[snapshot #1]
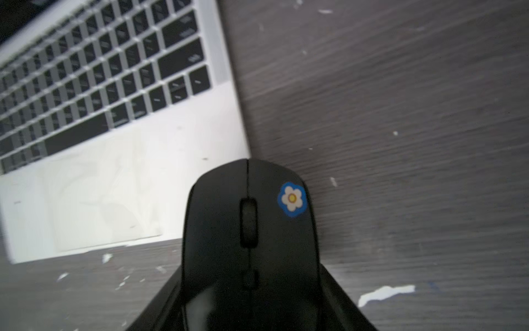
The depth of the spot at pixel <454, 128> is 4.0 inches.
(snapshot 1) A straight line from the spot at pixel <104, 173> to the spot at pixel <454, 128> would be 9.9 inches long.
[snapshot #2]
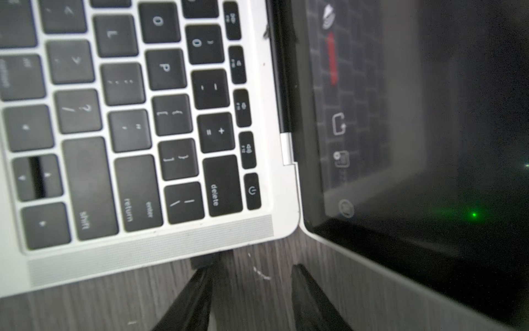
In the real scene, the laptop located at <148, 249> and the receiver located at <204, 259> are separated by 1.0 inches, point to point.
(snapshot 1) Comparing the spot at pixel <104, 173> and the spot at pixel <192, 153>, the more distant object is the spot at pixel <104, 173>.
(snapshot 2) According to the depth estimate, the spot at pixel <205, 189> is 3.5 inches from the camera.
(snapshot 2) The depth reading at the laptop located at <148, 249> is 3.4 inches.
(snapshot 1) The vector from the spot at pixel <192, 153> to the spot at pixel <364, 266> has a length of 5.4 inches.
